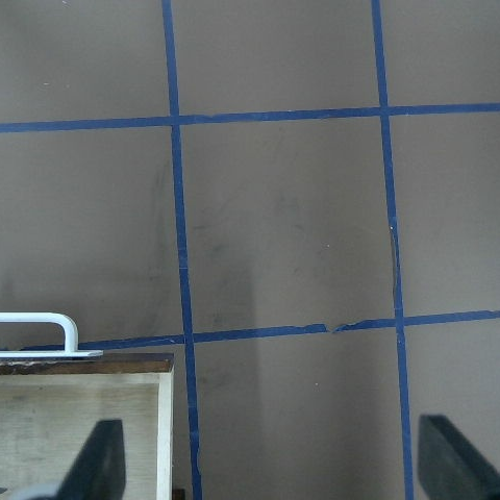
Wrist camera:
Q: Left or right of the claw is the white handle located at (56, 318)?
A: Left
Q: Along the approach axis only, how far from the fingertips to the white handle located at (56, 318)?
A: 21.3 centimeters
